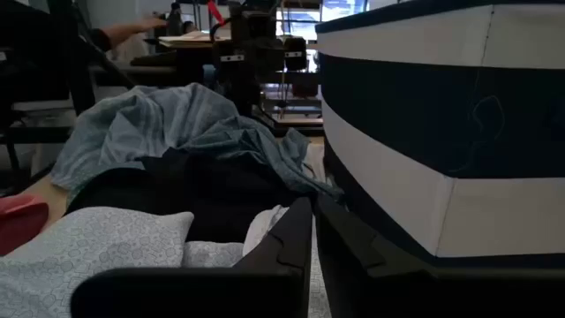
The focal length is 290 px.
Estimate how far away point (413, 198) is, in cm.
21.3
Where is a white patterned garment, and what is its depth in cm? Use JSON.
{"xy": [102, 238], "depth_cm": 22.2}
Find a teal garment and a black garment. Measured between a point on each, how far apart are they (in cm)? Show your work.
Teal garment: at (150, 120), depth ≈ 49.2 cm
Black garment: at (224, 190), depth ≈ 31.7 cm
Difference in the image plane ≈ 19.3 cm
Depth difference = 49.2 - 31.7 = 17.5 cm
Distance = √(difference in the image plane² + depth difference²) = √(19.3² + 17.5²) = 26.1 cm
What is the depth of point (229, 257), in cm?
22.3
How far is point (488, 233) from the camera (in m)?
0.18
